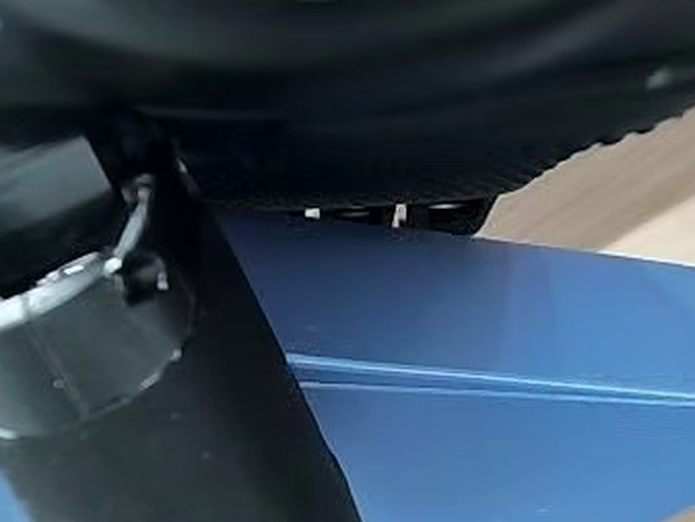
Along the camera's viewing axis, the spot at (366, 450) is 98 millimetres out.
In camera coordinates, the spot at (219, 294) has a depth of 60 millimetres.
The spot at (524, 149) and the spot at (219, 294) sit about 36 millimetres from each other.
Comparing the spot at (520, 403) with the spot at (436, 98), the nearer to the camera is the spot at (436, 98).
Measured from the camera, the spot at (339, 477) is 71 millimetres away.
